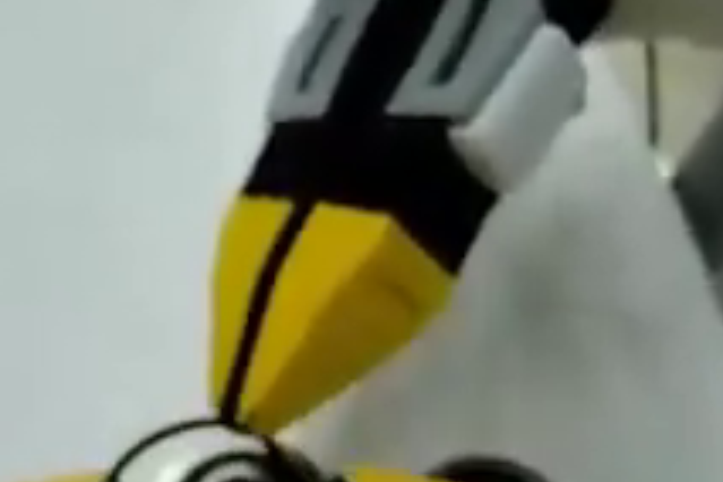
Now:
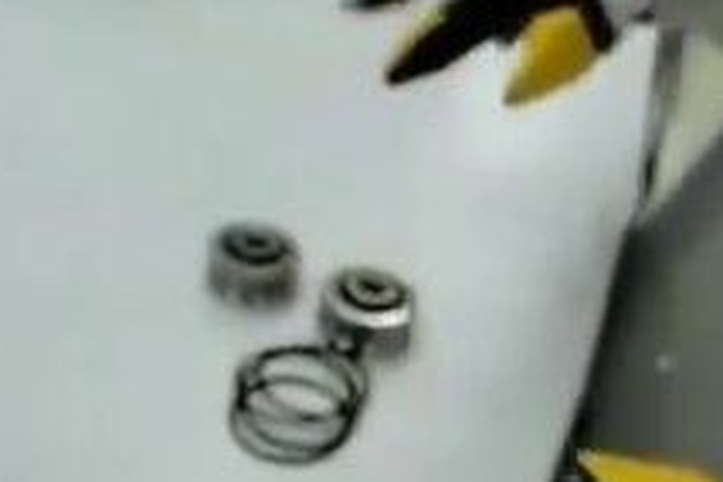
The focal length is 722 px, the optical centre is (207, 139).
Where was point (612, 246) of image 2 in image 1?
[671, 209]
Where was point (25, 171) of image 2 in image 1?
out of view
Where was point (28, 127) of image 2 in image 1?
out of view
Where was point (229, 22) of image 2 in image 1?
out of view
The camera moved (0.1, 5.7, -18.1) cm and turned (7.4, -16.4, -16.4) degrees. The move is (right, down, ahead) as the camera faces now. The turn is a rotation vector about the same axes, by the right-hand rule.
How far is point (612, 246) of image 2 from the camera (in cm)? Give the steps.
In image 1: (671, 209)
Lens distortion: too large to triangulate
Depth ~ 35.9 cm
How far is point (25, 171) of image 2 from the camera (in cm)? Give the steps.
In image 1: out of view, so can't triangulate
Depth ~ 40.3 cm
